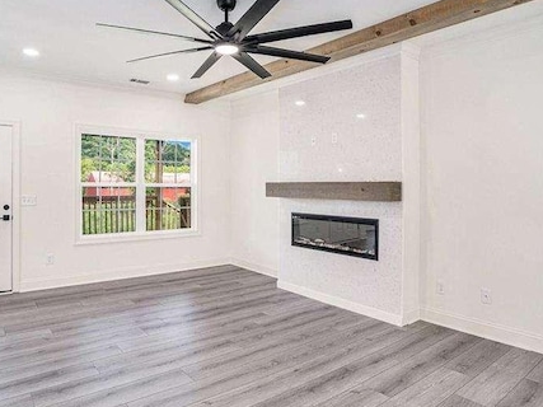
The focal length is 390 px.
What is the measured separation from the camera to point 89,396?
254cm

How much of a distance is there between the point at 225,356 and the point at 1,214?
3510 mm

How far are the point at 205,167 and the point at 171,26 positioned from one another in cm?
327

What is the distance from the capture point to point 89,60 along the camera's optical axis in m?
4.37

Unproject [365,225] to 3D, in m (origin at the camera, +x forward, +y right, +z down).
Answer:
(4.32, 1.01, 0.24)

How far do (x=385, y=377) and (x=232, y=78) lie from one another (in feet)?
12.9

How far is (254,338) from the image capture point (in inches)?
140

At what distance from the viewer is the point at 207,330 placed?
3737mm

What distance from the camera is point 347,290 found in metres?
4.54

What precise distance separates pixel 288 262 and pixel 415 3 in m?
3.36

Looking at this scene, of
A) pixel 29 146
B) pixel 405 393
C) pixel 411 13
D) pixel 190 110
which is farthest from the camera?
pixel 190 110

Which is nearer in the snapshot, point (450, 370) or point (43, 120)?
point (450, 370)

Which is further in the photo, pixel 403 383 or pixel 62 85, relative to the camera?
pixel 62 85

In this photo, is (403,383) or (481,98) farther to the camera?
(481,98)

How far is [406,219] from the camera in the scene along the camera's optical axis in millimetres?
4052

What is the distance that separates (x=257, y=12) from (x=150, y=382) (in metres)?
2.60

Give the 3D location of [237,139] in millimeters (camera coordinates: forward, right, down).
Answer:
(6672, -598, -1108)

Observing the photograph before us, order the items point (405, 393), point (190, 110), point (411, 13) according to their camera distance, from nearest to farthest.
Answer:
point (405, 393)
point (411, 13)
point (190, 110)

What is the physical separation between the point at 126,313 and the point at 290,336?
1.78 meters

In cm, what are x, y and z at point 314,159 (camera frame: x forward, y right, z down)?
(492, 53, -55)

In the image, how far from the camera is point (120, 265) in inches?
222

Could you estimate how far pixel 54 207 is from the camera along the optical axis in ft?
16.6

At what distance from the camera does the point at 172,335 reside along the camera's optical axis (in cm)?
359
